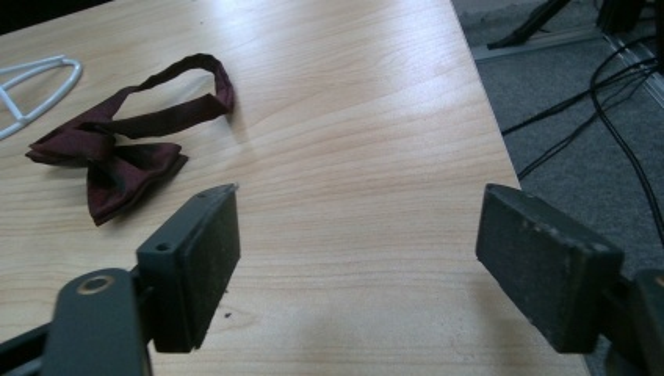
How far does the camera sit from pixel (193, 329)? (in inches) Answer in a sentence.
Measured from the camera, pixel (193, 329) is 2.8 inches away.
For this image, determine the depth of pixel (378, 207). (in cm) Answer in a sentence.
The distance between the lens and pixel (378, 207) is 14.7 centimeters.
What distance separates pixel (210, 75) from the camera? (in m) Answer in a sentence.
Pixel (210, 75) has a depth from the camera of 0.259 meters.
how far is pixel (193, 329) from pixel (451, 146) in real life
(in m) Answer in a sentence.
As the crow flies, pixel (451, 146) to pixel (193, 329) is 0.130 meters.
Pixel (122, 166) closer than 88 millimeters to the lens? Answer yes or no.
no
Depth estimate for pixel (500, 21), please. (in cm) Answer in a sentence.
Seen from the camera, pixel (500, 21) lies at a depth of 141.0 centimeters.
